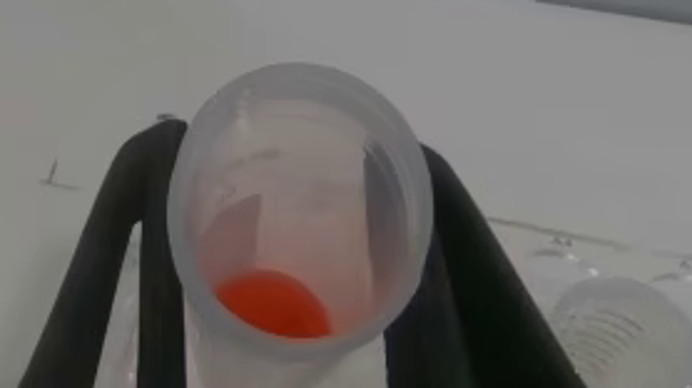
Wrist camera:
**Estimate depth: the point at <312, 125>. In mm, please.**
109 mm

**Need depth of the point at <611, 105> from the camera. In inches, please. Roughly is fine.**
15 in

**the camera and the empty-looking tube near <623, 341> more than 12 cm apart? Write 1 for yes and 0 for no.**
1

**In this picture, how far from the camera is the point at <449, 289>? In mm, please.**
98 mm

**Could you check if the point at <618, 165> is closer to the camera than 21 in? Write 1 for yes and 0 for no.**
1

